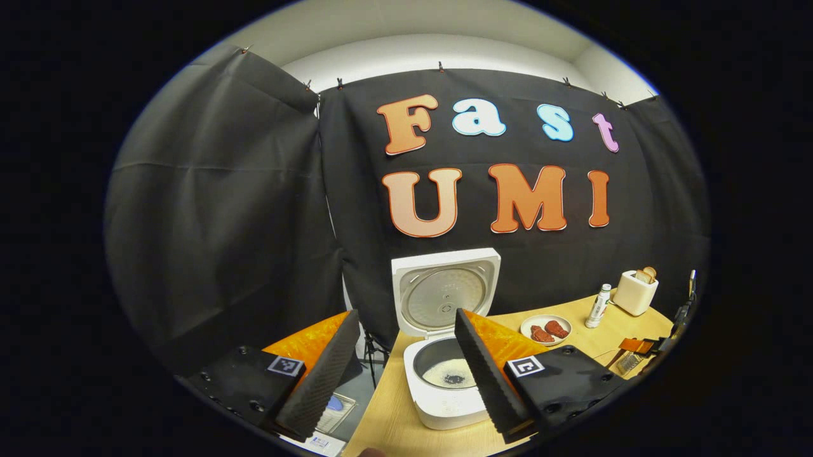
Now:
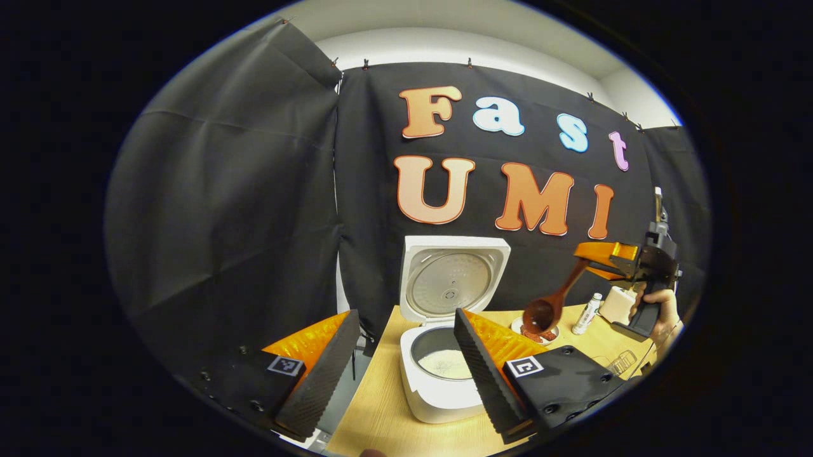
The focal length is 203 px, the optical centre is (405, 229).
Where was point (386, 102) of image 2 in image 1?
[365, 120]
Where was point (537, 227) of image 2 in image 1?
[535, 225]
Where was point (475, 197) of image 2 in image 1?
[467, 205]
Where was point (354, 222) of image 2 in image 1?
[353, 243]
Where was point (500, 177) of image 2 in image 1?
[489, 180]
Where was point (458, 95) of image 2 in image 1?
[434, 103]
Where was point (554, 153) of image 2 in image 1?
[540, 147]
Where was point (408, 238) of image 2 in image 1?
[394, 262]
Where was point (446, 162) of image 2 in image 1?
[432, 174]
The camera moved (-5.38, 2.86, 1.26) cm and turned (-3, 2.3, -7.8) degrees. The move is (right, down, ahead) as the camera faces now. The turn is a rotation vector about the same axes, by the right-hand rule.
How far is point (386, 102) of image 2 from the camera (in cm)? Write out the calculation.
Same point in image 1: (365, 120)
Lens distortion: too large to triangulate
Estimated depth: about 80.7 cm
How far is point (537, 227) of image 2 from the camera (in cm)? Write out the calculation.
Same point in image 1: (535, 225)
Lens distortion: too large to triangulate
Estimated depth: about 76.3 cm
